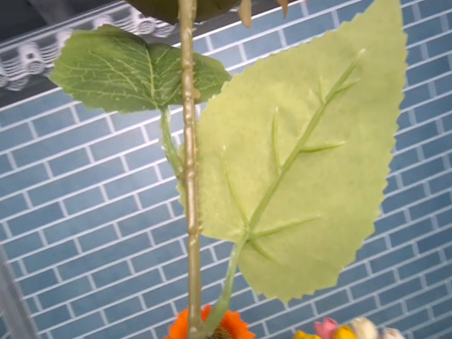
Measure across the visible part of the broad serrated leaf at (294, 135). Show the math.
Actual size ≈ 6.1 cm
Edge pixels: (200, 121), (391, 150)
Apparent size = √((391 − 200)² + (150 − 121)²) = 193 px
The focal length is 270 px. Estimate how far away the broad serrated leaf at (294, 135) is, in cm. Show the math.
Depth = focal length × actual size ÷ apparent size = 270 × 6.1 ÷ 193 = 8.5 cm
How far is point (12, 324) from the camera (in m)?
0.56
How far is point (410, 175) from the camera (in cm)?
63.1
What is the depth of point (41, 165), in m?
0.56
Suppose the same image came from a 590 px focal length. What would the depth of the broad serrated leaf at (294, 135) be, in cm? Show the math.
Depth = focal length × actual size ÷ apparent size = 590 × 6.1 ÷ 193 = 18.6 cm
